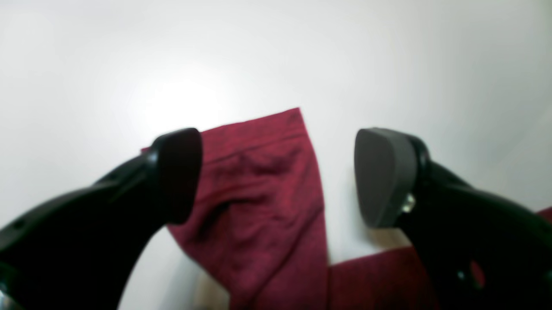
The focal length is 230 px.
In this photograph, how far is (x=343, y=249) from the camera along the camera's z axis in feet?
0.504

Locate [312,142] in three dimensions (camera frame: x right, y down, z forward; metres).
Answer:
(0.022, -0.010, 0.158)

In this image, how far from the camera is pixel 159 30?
0.154 metres

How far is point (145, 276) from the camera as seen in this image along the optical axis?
5.59 inches

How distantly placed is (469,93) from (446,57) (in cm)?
3.3

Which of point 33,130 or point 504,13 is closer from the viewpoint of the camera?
point 33,130

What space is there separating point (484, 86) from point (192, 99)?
0.718 ft

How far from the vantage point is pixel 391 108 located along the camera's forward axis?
168 millimetres

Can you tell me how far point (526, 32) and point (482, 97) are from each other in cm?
7.8

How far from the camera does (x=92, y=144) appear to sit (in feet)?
0.463

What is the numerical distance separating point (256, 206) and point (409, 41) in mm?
165

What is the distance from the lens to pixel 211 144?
5.84 inches

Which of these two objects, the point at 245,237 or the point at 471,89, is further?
the point at 471,89

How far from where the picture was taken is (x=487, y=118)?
0.178 metres

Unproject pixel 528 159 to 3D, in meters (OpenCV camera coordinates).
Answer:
(0.195, 0.002, 0.180)

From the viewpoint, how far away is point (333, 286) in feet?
0.486

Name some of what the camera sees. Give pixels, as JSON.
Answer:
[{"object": "cuff", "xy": [259, 190]}]
